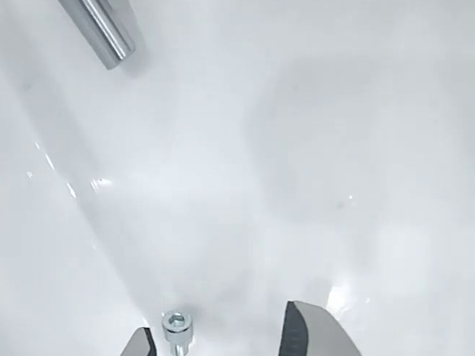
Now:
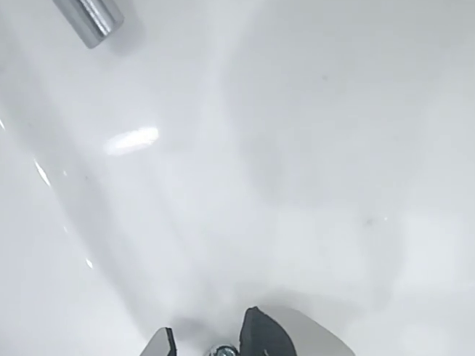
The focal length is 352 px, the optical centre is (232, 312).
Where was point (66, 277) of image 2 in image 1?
[76, 272]
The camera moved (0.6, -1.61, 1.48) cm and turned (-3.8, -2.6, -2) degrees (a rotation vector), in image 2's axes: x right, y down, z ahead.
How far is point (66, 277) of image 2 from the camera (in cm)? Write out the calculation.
In image 1: (76, 272)
Lens distortion: small
Corrected for the turn = (76, 272) rotated by (3.8, 2.6, 2) degrees = (95, 244)
Shift in y = 244 - 277 = -33 px
Pixels from centre = 244 - 312 = -68 px
Depth = (focal length * move down - pixels from centre * move ahead) / shift = (352 * (-1.61) - (-68) * 1.48) / (-33) = (-566.72 - (-100.64)) / (-33) = -466.08 / (-33) = 14.1 cm
